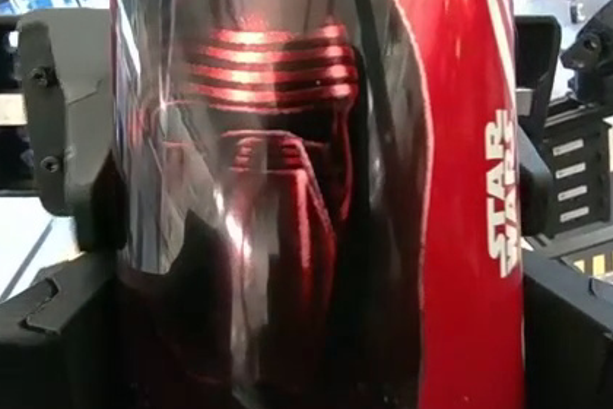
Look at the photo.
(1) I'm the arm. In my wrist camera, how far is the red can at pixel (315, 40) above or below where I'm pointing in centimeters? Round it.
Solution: up: 5 cm
